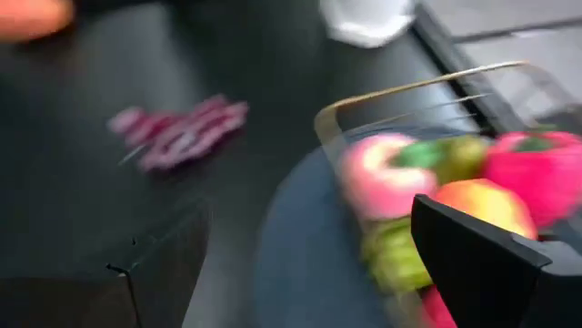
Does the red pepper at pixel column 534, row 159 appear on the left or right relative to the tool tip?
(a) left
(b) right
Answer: b
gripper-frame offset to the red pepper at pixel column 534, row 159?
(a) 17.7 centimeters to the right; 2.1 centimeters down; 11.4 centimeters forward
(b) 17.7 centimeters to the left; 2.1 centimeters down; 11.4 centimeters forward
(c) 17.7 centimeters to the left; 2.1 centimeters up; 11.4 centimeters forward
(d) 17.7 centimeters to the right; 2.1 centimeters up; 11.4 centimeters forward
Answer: a
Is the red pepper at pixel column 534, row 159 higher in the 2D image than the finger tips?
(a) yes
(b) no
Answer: a
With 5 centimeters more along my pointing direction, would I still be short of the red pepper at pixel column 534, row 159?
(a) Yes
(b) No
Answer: a
